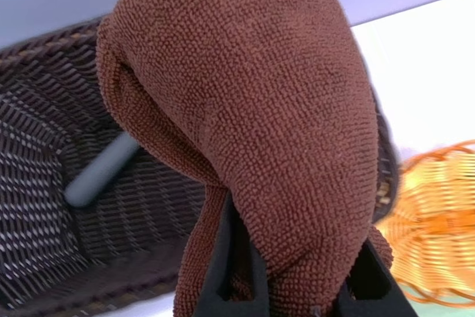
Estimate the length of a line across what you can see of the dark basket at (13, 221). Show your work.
True span ≈ 20.5 cm
Edge pixels: (19, 42), (107, 312)
Span in pixels = √((107 − 19)² + (312 − 42)²) = 284 px
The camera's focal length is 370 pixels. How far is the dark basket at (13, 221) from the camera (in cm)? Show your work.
Depth = focal length × true span ÷ span in pixels = 370 × 20.5 ÷ 284 = 26.7 cm
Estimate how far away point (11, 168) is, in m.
0.30
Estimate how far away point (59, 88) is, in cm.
30.0
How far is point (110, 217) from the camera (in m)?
0.34
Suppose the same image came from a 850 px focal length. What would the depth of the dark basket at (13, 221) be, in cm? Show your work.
Depth = focal length × true span ÷ span in pixels = 850 × 20.5 ÷ 284 = 61.4 cm
